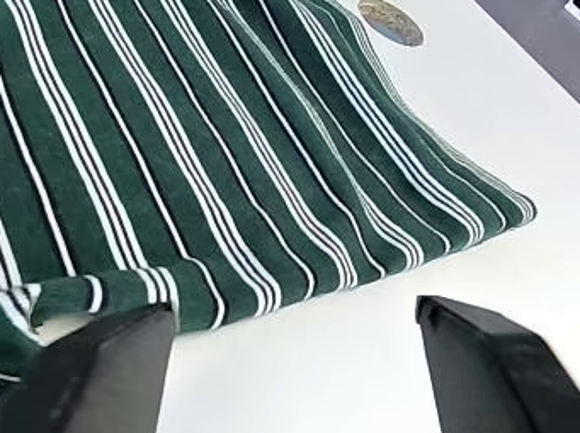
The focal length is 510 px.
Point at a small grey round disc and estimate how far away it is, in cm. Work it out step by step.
Pixel: (392, 21)
Edge pixels: (359, 0), (422, 43)
Apparent span = sqrt((422 - 359)^2 + (43 - 0)^2) = 76 px
True span ≈ 5.5 cm
Distance from the camera = focal length * true span / apparent span = 510 * 5.5 / 76 = 36.9 cm
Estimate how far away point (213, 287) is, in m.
0.173
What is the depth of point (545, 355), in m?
0.071
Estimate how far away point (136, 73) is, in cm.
22.5
